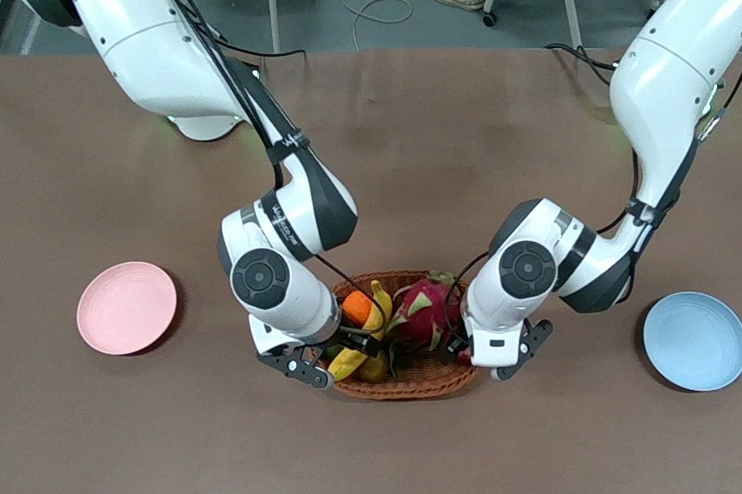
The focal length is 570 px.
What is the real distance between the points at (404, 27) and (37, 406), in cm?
206.9
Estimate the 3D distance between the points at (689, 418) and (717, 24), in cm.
70.2
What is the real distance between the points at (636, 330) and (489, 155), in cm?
49.7
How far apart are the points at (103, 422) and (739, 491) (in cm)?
117.4
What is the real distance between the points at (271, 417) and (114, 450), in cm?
29.2
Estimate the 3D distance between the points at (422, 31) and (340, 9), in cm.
39.4
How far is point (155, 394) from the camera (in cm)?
109.3
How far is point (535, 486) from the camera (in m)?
1.017
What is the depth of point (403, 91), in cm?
132.2
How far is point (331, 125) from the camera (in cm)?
131.4
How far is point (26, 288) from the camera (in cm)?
117.8
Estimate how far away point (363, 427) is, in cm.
106.1
